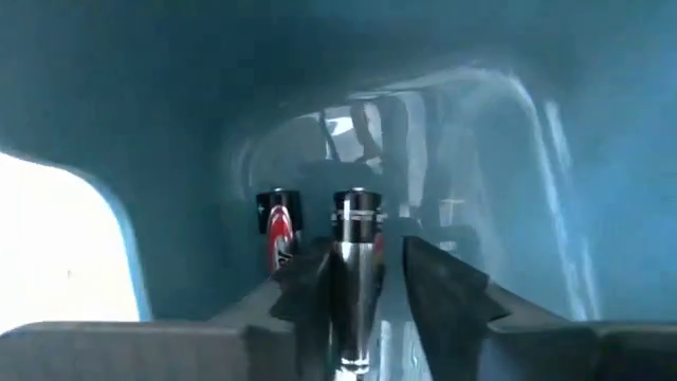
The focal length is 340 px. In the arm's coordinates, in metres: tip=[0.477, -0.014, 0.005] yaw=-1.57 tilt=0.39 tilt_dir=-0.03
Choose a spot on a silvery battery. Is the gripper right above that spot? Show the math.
Silvery battery: pixel (355, 264)
Where the gripper would land: (372, 253)
Offset right in the picture ≈ -0.006 m
Offset up in the picture ≈ 0.000 m
Picture right, in the arm's axes = (cos(yaw), sin(yaw)) = (cos(-1.57), sin(-1.57)) = (0.001, -1.000)
Picture up, in the arm's axes = (-sin(yaw), cos(yaw)) = (1.000, 0.001)
Move = offset right × picture right + offset up × picture up = -0.006 × (0.001, -1.000) + 0.000 × (1.000, 0.001) = (0.000, 0.006) m
New position = tip + move = (0.477, -0.014) + (0.000, 0.006) = (0.477, -0.008) m
Distance to move = √(0.000² + 0.006²) = 0.006 m
Lined up (within 0.02 m)? 0.006 < 0.02, so yes
